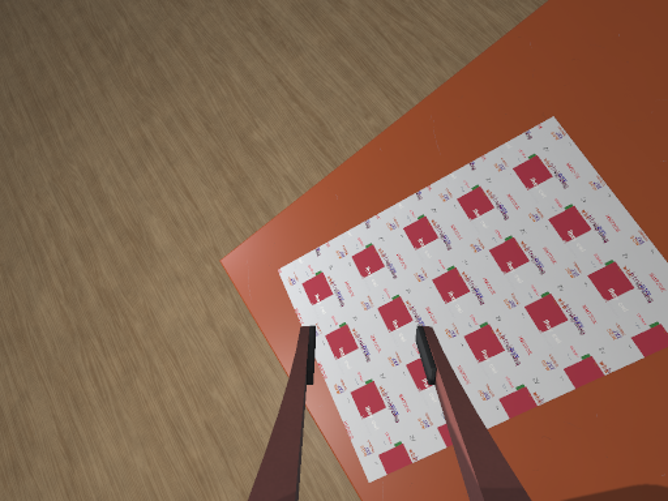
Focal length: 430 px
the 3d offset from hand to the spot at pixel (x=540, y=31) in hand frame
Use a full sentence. The TCP reaches the spot at pixel (x=540, y=31) after a tool-frame translation of 192 millimetres right, 93 millimetres up and 361 millimetres forward.
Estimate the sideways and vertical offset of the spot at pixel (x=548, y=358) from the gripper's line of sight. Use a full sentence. The alignment correction needed for the spot at pixel (x=548, y=358) in the gripper's own frame is 166 millimetres right and 152 millimetres down.
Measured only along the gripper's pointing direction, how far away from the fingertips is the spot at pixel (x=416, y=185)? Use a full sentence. Projected onto the approach axis, the distance from the fingertips to the spot at pixel (x=416, y=185) comes to 300 millimetres.
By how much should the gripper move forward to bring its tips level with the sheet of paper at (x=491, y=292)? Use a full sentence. The forward offset of the sheet of paper at (x=491, y=292) from the gripper's fingertips along the gripper's pointing direction is 222 millimetres.
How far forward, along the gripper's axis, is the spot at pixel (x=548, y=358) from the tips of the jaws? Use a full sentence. Moving straight along its axis, the tool tip reaches the level of the spot at pixel (x=548, y=358) after 179 millimetres.
